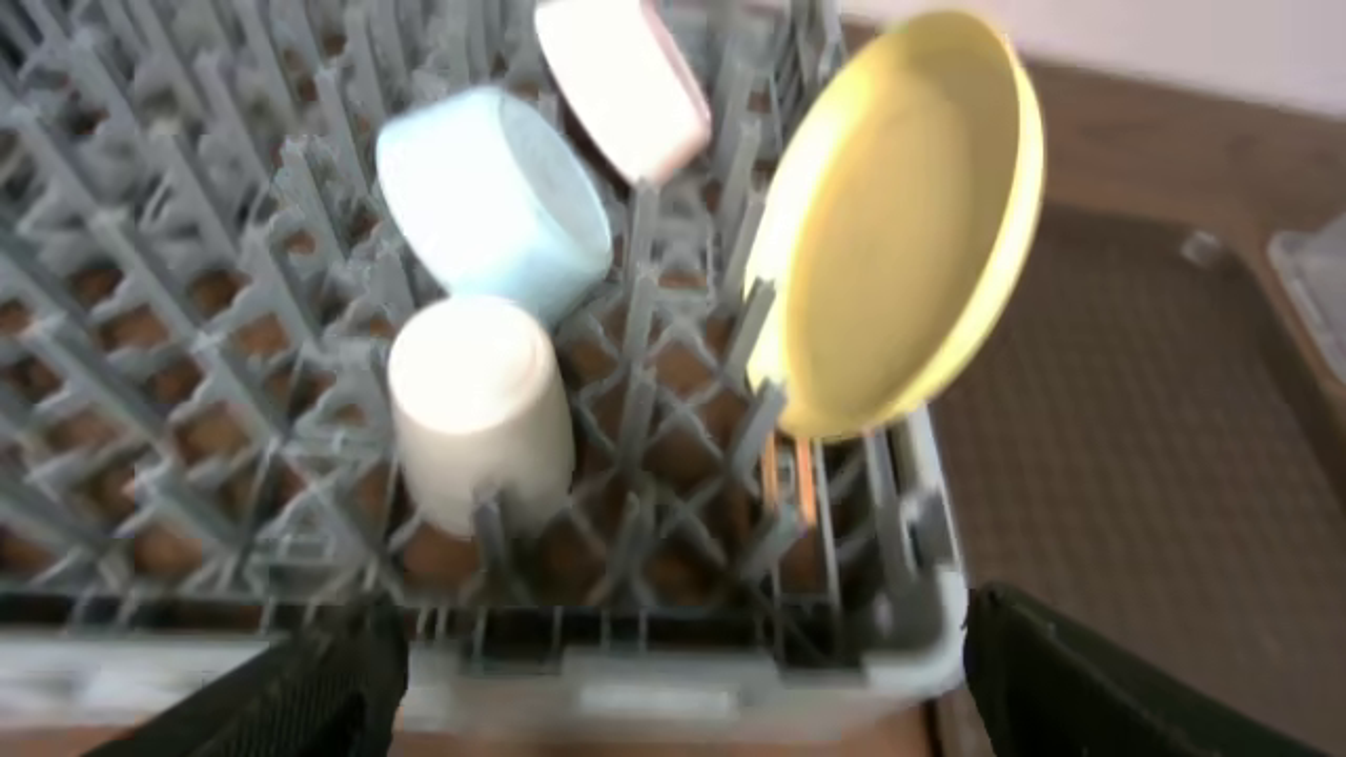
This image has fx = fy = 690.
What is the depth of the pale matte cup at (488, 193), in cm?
29.2
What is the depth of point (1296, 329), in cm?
47.6
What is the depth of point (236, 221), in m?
0.381
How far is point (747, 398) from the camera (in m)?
0.368
